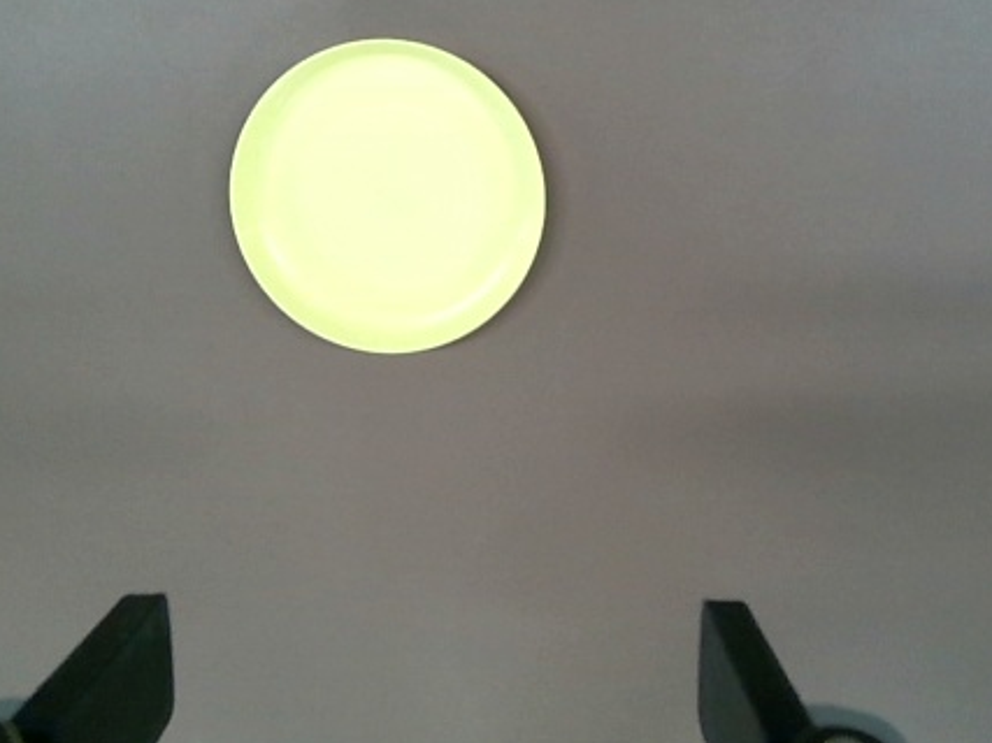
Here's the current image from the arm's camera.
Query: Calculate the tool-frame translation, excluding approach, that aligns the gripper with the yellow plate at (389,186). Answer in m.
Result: left: 0.055 meters, up: 0.081 meters
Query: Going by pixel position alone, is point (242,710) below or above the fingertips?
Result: below
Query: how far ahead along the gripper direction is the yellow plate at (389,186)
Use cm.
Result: about 38.5 centimeters
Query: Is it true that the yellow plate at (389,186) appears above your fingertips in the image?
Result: yes
